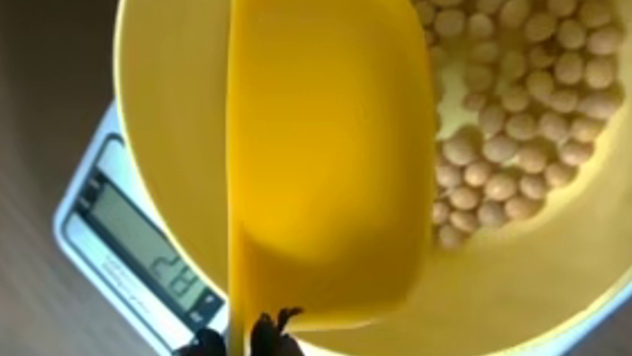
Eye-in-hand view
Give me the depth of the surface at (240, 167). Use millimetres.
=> about 108 mm
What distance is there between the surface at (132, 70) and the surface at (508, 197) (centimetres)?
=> about 9.2 cm
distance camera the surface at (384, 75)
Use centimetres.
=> about 11.5 cm
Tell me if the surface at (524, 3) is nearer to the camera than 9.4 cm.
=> no
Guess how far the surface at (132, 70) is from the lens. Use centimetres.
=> about 16.8 cm
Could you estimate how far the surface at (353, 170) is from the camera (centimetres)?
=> about 11.2 cm
